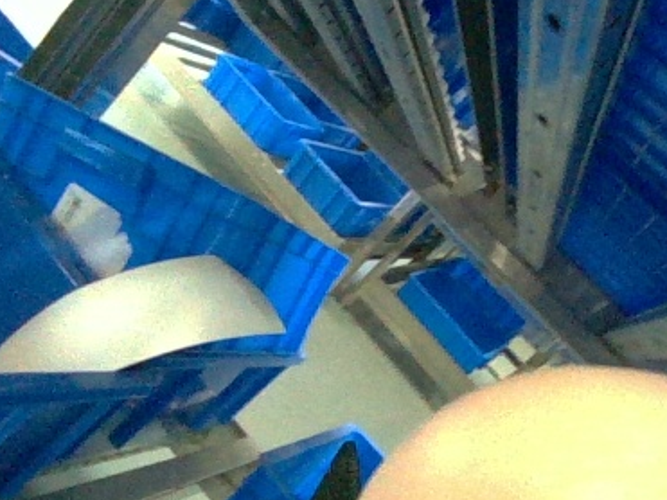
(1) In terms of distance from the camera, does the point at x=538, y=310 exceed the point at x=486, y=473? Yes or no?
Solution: Yes.
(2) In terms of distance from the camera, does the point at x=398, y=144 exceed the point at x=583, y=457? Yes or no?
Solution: Yes.
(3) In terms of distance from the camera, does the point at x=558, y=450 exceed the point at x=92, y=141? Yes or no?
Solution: No.
